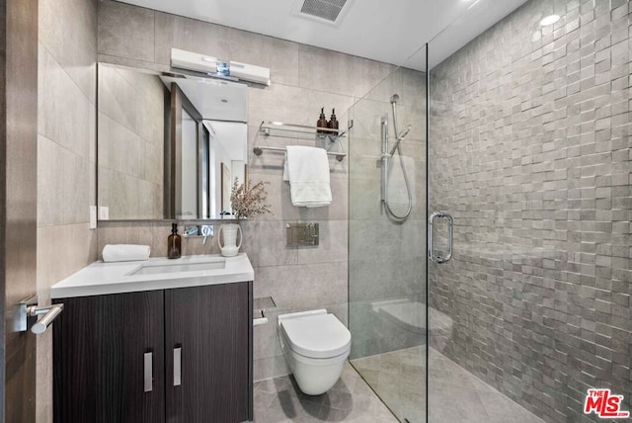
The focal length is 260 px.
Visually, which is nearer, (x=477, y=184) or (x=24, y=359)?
(x=24, y=359)

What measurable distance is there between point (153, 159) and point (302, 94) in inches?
43.9

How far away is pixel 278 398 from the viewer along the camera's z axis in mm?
1669

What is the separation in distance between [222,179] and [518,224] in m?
1.74

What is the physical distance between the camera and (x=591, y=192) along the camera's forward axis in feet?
3.57

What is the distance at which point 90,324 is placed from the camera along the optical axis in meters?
1.08

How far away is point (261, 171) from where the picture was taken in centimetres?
187

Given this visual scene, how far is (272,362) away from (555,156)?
205 centimetres

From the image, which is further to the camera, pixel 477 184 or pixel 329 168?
pixel 329 168

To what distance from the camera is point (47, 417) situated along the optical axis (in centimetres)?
102

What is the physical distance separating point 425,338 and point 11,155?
5.68 feet

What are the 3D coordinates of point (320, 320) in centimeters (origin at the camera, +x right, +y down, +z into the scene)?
(3, 74, 179)

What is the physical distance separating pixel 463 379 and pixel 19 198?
2.06m

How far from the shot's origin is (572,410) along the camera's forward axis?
3.74 feet

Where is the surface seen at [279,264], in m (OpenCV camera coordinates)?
(-0.26, 0.38, 1.91)

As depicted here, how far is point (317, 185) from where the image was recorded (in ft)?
6.11

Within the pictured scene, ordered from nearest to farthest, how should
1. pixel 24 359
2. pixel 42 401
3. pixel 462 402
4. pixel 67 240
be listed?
pixel 24 359 → pixel 42 401 → pixel 67 240 → pixel 462 402

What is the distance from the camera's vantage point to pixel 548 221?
1225mm

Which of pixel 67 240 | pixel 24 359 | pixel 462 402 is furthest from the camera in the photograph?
pixel 462 402

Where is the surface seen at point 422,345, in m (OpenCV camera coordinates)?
(0.58, 0.73, 1.44)

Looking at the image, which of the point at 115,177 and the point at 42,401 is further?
the point at 115,177

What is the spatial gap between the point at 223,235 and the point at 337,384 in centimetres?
127

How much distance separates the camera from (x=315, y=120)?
6.61 feet
